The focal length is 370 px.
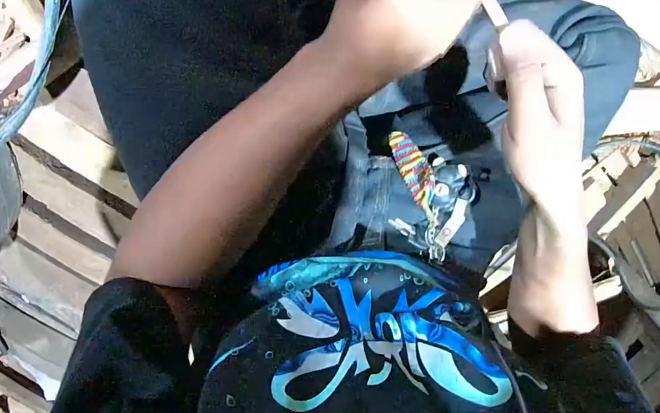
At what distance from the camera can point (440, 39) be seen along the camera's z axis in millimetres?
174

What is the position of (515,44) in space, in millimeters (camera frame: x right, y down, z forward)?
(96, -90, 168)

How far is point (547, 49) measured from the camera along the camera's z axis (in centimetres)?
16.7

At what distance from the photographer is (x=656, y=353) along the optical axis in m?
0.80

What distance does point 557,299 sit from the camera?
258 millimetres

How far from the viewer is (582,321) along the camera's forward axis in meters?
0.27

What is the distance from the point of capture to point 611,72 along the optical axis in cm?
29.0

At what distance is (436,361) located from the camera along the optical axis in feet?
0.70

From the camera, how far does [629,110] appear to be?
60.2 cm

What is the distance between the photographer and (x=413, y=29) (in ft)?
0.54
